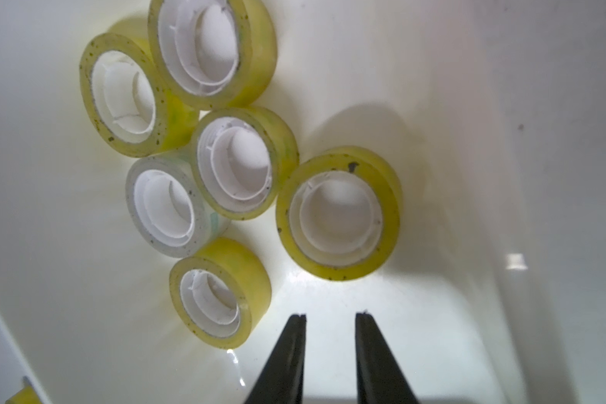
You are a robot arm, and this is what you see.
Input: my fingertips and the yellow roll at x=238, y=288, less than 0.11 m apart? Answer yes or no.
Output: yes
